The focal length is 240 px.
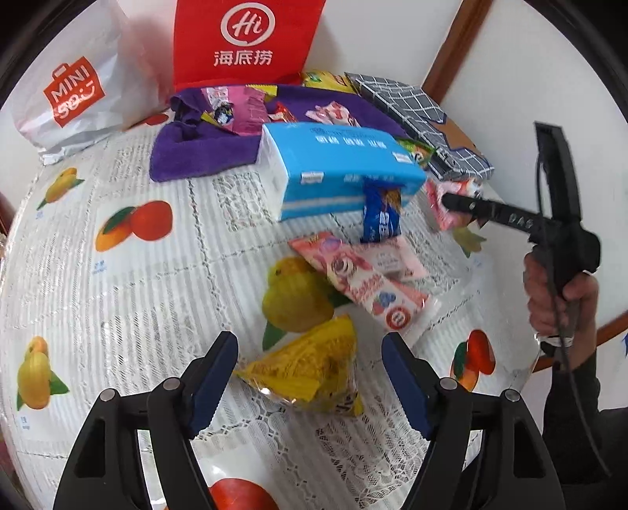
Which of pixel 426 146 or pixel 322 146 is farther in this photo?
pixel 426 146

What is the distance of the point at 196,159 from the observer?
7.92 inches

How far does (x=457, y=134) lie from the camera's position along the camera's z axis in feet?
1.396

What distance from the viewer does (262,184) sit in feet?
0.744

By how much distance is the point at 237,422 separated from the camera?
0.401 ft

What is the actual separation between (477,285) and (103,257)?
1.232ft

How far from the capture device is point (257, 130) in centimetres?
25.4

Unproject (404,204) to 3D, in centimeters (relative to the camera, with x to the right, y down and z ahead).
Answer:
(10.9, -7.9, 25.6)

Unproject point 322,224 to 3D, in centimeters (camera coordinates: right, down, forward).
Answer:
(1.2, -4.4, 21.8)

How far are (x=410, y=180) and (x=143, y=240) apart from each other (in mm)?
253

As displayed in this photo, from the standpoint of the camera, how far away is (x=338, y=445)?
12.8cm

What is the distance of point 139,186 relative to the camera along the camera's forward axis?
0.195 metres

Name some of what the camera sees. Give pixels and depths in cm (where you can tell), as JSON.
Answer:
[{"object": "white Miniso bag", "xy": [71, 94]}, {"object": "blue packet", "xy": [381, 216], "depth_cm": 20.4}, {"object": "yellow triangular packet", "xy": [310, 369], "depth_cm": 9.8}, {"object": "fruit-print tablecloth", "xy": [118, 275], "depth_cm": 14.8}]

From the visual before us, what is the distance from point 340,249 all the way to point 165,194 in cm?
17.6

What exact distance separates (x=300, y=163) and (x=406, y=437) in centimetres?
22.1

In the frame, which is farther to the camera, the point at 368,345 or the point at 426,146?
the point at 426,146

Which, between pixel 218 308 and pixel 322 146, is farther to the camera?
pixel 322 146

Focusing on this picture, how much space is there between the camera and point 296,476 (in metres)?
0.111
